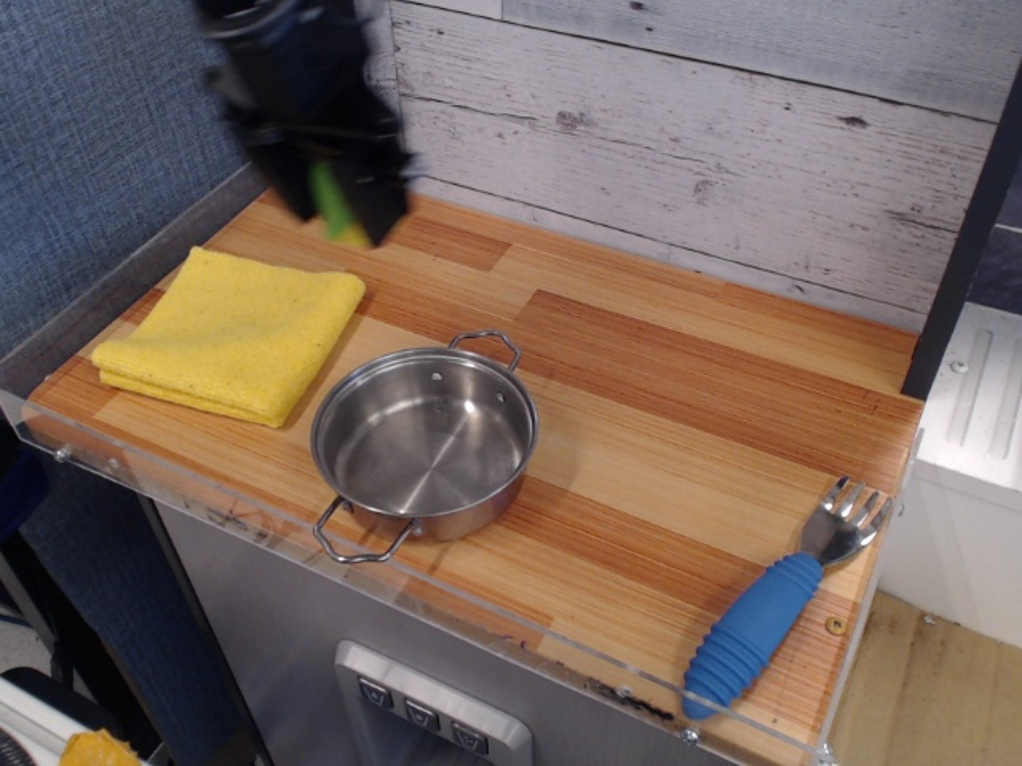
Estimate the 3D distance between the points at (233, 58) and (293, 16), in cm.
3.5
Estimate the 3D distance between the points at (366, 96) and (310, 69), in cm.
2.3
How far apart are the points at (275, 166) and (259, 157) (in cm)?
0.9
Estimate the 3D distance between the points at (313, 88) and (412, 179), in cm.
5.0
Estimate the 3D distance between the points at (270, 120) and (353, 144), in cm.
3.4
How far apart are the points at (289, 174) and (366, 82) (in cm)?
6.5
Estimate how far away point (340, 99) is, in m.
0.376
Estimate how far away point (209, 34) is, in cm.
33.9
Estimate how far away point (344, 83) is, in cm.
38.1
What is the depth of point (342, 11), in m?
0.368
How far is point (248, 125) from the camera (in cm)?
40.3
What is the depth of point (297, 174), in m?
0.427
